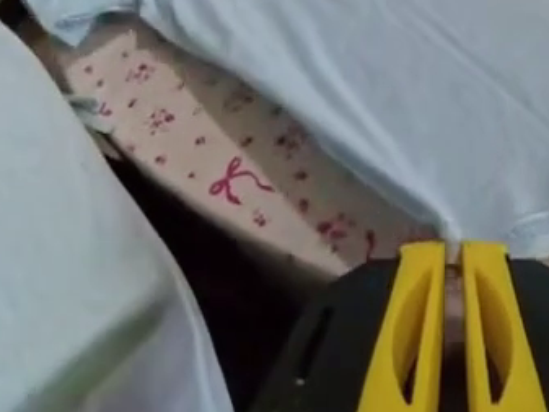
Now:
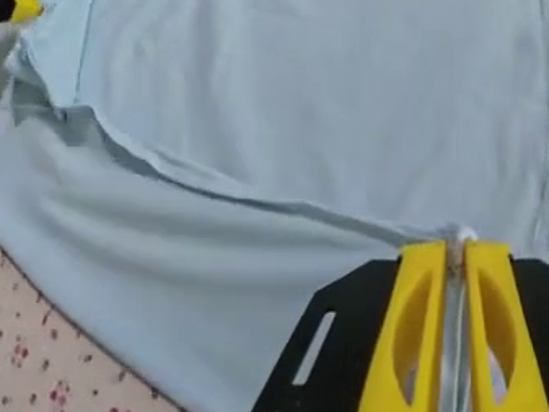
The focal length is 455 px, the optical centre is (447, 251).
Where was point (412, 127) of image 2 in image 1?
out of view
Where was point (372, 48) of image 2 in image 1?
out of view
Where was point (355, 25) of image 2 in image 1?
out of view
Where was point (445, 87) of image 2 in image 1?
out of view
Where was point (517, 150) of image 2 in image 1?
out of view
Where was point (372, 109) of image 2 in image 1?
out of view
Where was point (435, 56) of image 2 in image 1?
out of view
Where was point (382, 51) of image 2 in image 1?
out of view
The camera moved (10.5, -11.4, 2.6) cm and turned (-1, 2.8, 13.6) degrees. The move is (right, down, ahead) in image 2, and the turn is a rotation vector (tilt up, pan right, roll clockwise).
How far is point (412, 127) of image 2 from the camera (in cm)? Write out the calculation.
Match in image 1: out of view, so can't triangulate
Estimated depth ~ 23.1 cm
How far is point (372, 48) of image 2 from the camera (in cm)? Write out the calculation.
Match in image 1: out of view, so can't triangulate
Estimated depth ~ 25.0 cm
